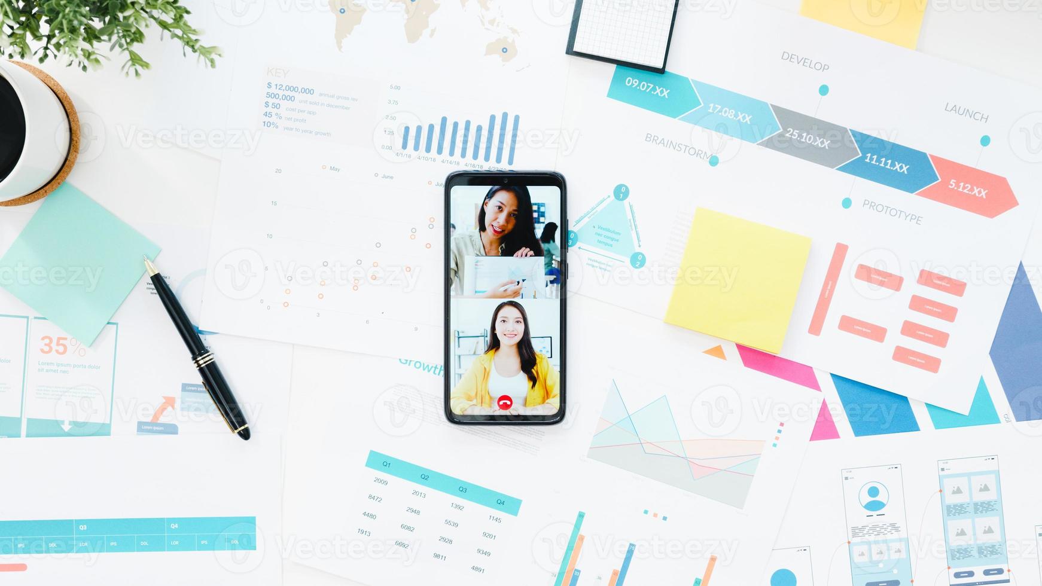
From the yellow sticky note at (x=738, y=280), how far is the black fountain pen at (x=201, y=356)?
about 34.0 cm

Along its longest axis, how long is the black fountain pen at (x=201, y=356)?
about 12.9 cm

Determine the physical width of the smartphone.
about 7.5 cm

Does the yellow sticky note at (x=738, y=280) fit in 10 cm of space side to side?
yep

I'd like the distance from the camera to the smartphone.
about 50.1 cm

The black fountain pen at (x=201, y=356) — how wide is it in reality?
about 1.3 cm

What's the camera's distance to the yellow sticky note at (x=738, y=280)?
about 49.9 cm

